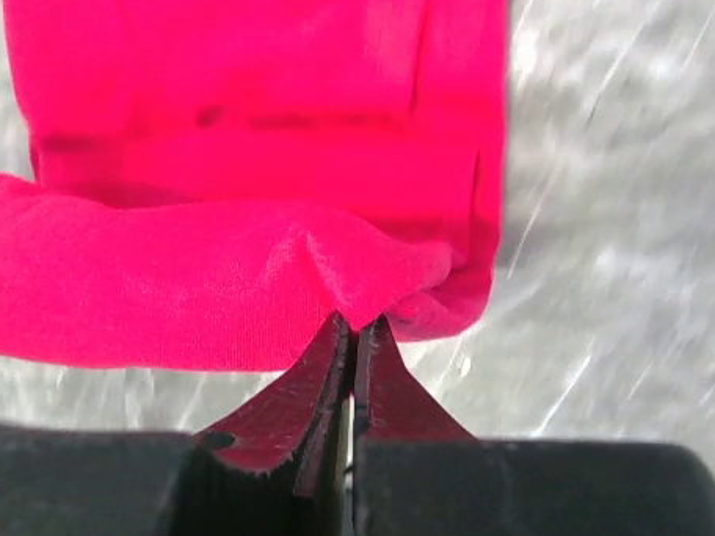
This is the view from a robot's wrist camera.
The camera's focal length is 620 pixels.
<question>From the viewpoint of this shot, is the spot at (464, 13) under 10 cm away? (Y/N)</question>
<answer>N</answer>
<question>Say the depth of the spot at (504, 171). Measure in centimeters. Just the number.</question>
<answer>25.6</answer>
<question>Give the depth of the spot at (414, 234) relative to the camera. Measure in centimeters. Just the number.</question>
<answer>25.7</answer>
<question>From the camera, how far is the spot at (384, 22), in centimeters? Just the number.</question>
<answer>24.1</answer>
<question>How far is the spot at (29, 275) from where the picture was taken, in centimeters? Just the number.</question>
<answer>16.3</answer>
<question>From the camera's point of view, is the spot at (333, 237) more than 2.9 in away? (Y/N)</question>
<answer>Y</answer>
